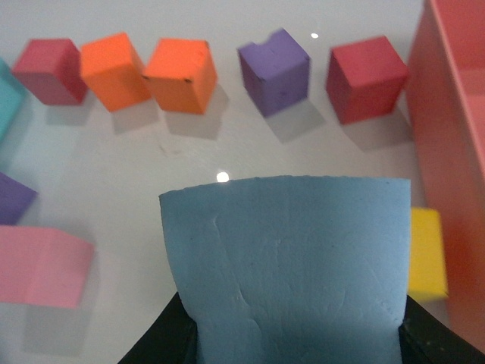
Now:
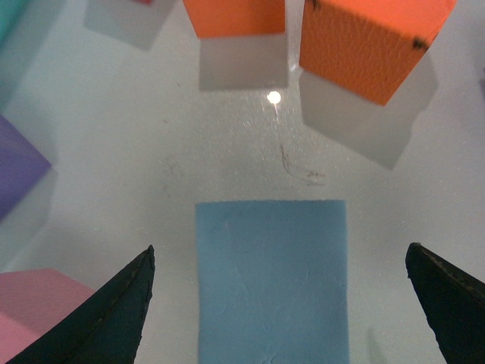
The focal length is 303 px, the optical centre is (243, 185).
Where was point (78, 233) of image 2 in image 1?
[59, 222]
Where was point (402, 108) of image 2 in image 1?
[214, 113]
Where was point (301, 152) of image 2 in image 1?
[170, 146]
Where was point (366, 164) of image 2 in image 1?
[202, 141]
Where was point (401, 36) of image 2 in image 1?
[179, 79]
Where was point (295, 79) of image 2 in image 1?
[162, 116]
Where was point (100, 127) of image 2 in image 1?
[64, 167]
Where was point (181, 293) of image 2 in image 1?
[122, 229]
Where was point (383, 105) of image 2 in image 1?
[203, 114]
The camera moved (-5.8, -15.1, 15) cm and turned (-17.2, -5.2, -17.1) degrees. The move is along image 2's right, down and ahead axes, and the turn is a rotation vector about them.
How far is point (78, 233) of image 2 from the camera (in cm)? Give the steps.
Same point in image 1: (59, 222)
Lens distortion: small
Without the rotation = (59, 222) rotated by (17.2, 5.2, 17.1) degrees = (100, 81)
Shift in y = 81 − 233 = -152 px
Pixels from centre = 81 − 185 = -104 px
Depth = (focal length × move down − pixels from centre × move ahead) ÷ shift = (303 × (-15.1) − (-104) × 15) ÷ (-152) = (-4575.3 − (-1560)) ÷ (-152) = -3015.3 ÷ (-152) = 19.8 cm
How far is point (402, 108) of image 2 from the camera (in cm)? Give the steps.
Same point in image 1: (214, 113)
Lens distortion: small
Without the rotation = (214, 113) rotated by (17.2, 5.2, 17.1) degrees = (280, 6)
Shift in x = 280 − 402 = -122 px
Pixels from centre = 280 − 243 = 37 px
Depth = (focal length × move right − pixels from centre × move ahead) ÷ shift = (303 × (-5.8) − 37 × 15) ÷ (-122) = (-1757.4 − 555) ÷ (-122) = -2312.4 ÷ (-122) = 19.0 cm
